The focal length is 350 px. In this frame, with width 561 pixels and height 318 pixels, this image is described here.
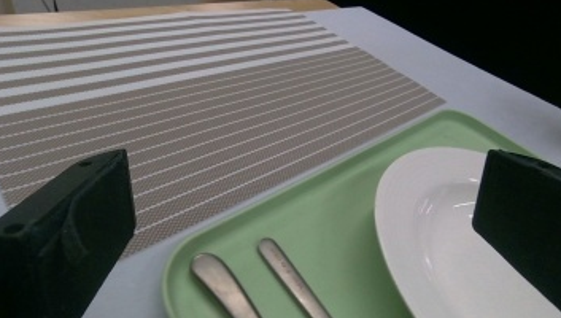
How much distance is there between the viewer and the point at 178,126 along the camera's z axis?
11.05 inches

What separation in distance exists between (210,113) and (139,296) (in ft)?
0.56

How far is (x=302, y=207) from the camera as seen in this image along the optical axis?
246mm

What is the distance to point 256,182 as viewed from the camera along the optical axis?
25.7 cm

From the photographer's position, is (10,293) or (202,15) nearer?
(10,293)

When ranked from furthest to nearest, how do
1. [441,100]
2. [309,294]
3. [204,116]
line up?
1. [441,100]
2. [204,116]
3. [309,294]

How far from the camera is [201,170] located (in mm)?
250

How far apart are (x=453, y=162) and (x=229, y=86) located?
21.4 centimetres

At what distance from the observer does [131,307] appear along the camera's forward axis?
6.71 inches

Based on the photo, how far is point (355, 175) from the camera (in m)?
0.28

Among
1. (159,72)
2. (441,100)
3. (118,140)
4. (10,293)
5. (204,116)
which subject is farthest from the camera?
(441,100)

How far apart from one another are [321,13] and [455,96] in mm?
265

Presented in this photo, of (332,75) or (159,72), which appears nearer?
(159,72)

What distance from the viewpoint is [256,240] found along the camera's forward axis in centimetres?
21.5

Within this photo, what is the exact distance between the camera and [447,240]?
256 millimetres

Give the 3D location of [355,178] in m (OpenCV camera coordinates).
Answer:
(0.060, 0.016, 0.283)

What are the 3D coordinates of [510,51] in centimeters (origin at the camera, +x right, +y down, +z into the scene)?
(63.0, -29.4, 96.0)

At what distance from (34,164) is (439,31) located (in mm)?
1185

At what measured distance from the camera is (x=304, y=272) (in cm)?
20.8

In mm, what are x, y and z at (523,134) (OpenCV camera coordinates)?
(297, -30, 431)

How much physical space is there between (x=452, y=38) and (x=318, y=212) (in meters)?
1.06

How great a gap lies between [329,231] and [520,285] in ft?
0.46

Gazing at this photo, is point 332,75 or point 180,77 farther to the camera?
point 332,75
